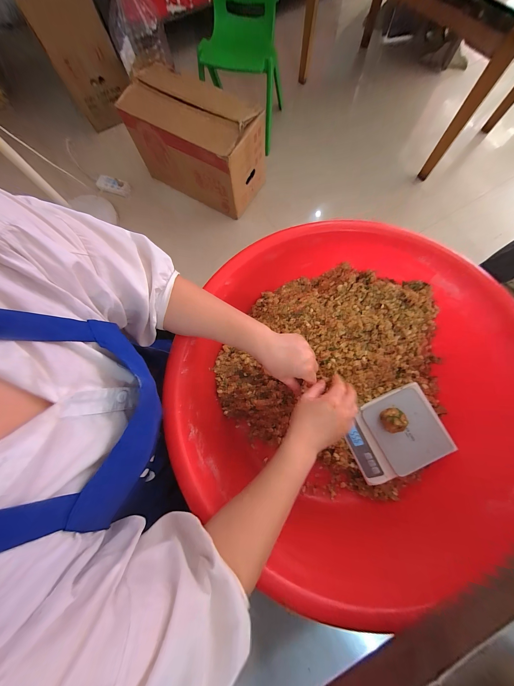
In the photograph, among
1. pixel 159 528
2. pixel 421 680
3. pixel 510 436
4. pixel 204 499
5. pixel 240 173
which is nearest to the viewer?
pixel 421 680

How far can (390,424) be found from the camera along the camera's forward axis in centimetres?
43.1

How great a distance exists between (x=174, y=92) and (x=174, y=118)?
0.200m

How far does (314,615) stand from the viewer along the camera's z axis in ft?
0.978

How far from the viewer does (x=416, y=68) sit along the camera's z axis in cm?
153.0

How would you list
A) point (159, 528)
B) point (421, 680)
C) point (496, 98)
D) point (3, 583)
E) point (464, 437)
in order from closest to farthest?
point (3, 583), point (421, 680), point (159, 528), point (464, 437), point (496, 98)

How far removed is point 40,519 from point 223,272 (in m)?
0.390

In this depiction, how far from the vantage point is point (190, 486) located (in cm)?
34.0

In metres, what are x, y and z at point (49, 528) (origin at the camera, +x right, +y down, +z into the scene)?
(-0.152, 0.136, 0.165)

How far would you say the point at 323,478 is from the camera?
1.654 feet

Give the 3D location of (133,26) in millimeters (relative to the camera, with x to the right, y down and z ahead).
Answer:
(-709, -1807, 1284)

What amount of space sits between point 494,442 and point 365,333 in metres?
0.293

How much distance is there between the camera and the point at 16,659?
121 mm

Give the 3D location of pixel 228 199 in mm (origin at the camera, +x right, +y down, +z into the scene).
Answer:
(-145, -729, 1141)

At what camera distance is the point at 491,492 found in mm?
379

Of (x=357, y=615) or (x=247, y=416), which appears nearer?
(x=357, y=615)

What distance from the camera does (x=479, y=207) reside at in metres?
1.159

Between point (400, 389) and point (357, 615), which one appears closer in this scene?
point (357, 615)

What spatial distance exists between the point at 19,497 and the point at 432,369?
69.2 centimetres

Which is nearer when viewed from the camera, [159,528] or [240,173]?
[159,528]

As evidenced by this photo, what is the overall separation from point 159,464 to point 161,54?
199.3 centimetres

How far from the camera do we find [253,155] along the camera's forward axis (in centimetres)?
105.8

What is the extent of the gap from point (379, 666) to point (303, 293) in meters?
0.541
